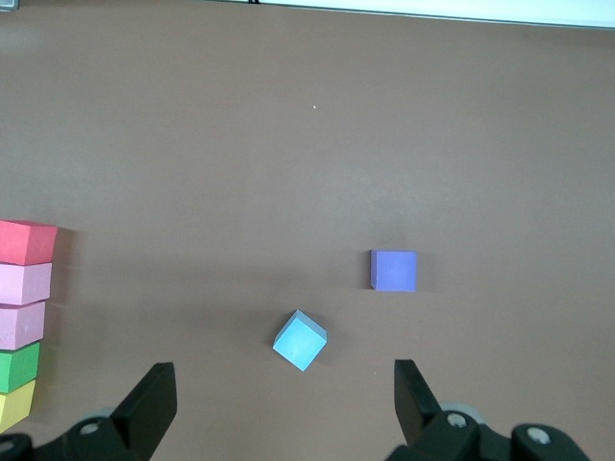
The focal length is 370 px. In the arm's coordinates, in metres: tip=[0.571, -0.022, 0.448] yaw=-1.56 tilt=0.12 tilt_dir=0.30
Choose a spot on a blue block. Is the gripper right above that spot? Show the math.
Blue block: at (300, 341)
Spot straight below the gripper: (310, 267)
Gap right in the image ≈ -0.015 m
Gap up in the image ≈ -0.105 m
Image right, in the arm's axes = (cos(yaw), sin(yaw)) = (cos(-1.56), sin(-1.56)) = (0.011, -1.000)
Image up, in the arm's axes = (-sin(yaw), cos(yaw)) = (1.000, 0.011)
Move = gap right × image right + gap up × image up = -0.015 × (0.011, -1.000) + (-0.105) × (1.000, 0.011) = (-0.105, 0.014) m
Target = tip + move = (0.571, -0.022) + (-0.105, 0.014) = (0.466, -0.008) m
Distance to move = √((-0.105)² + 0.014²) = 0.106 m
Lined up (within 0.02 m)? 0.106 ≥ 0.02, so no
